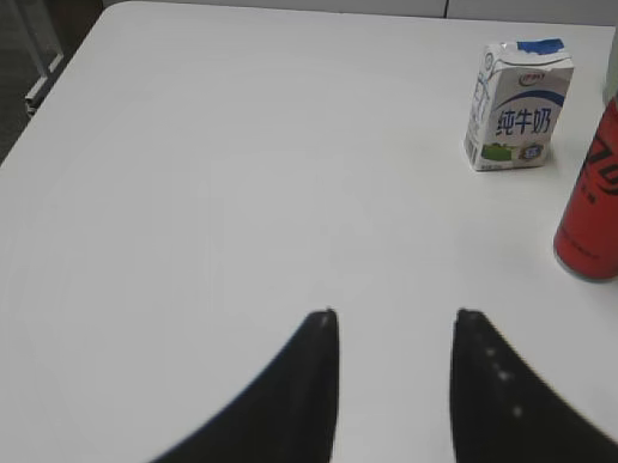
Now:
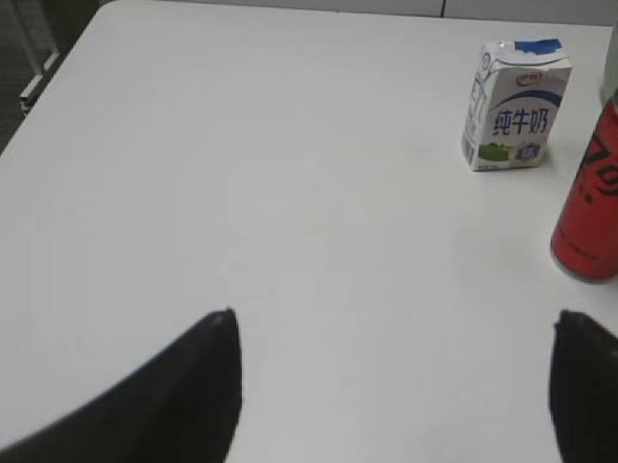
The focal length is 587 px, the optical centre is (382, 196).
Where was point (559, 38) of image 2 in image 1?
[562, 38]
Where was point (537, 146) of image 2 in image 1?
[540, 146]
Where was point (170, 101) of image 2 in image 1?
[174, 101]
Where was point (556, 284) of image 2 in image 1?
[558, 283]
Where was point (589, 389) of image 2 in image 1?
on the gripper
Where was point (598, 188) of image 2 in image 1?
[600, 187]
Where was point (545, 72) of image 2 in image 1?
[547, 72]
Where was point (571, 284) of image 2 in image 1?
[574, 283]
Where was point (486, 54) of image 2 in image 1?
[489, 54]
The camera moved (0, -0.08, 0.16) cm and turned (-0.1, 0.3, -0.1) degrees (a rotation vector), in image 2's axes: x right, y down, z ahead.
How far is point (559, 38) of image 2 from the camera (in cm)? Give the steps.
Same point in image 1: (562, 38)
Lens distortion: small
Without the rotation = (562, 38) rotated by (0.1, -0.3, 0.1) degrees = (559, 37)
Disparity in y = 37 - 38 = -1 px, too small to triangulate
Depth ≈ 67.8 cm
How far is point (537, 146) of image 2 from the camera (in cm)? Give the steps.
Same point in image 1: (540, 146)
Lens distortion: small
Without the rotation = (540, 146) rotated by (0.1, -0.3, 0.1) degrees = (537, 145)
Disparity in y = 145 - 146 = -1 px, too small to triangulate
Depth ≈ 48.7 cm
